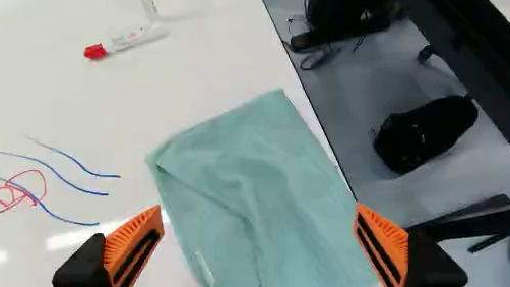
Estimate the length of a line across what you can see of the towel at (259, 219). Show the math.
Physical size: about 19.7 cm
Edges: (184, 254), (342, 181)
Apparent size = sqrt((342 - 184)^2 + (254 - 181)^2) = 174 px
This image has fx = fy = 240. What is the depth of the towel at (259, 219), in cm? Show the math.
Depth = focal length * physical size / apparent size = 240 * 19.7 / 174 = 27.2 cm
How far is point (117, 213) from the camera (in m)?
0.284
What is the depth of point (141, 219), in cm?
15.6
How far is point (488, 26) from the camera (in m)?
0.442
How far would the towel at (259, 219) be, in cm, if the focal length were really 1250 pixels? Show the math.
Depth = focal length * physical size / apparent size = 1250 * 19.7 / 174 = 141.5 cm
